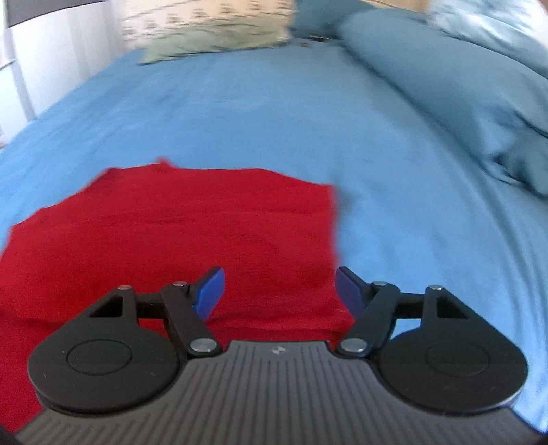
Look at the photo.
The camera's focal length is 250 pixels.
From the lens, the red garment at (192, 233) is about 25.0 centimeters away.
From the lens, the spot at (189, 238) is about 24.6 centimeters away.
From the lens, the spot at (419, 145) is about 36.5 centimeters away.
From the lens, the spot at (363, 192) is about 30.0 centimeters away.
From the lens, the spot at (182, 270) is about 22.1 centimeters away.
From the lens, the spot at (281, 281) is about 21.0 centimeters away.
